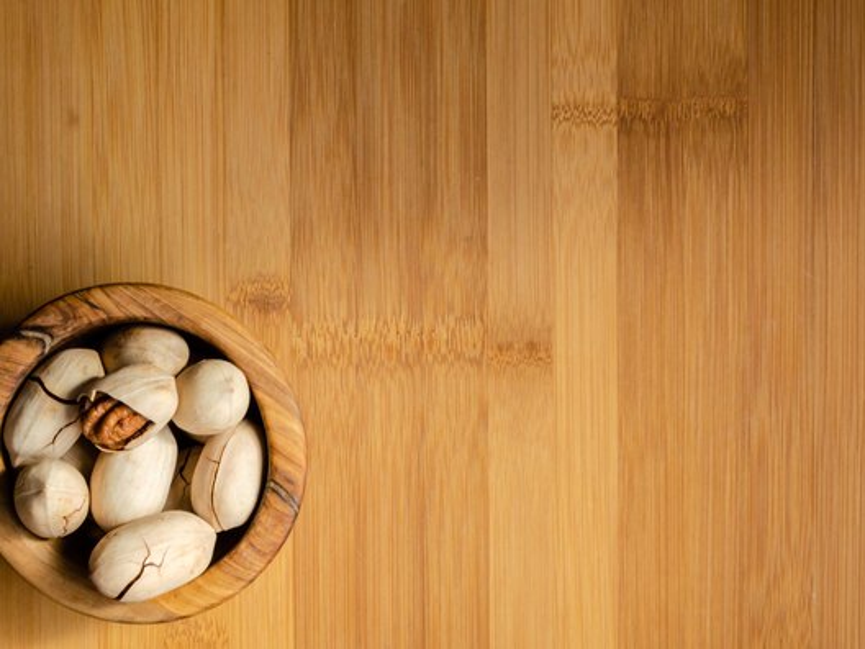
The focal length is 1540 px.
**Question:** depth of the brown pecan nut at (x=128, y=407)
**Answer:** 427 mm

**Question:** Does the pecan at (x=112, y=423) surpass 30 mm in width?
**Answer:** no

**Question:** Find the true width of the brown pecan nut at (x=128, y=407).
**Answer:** 21 mm

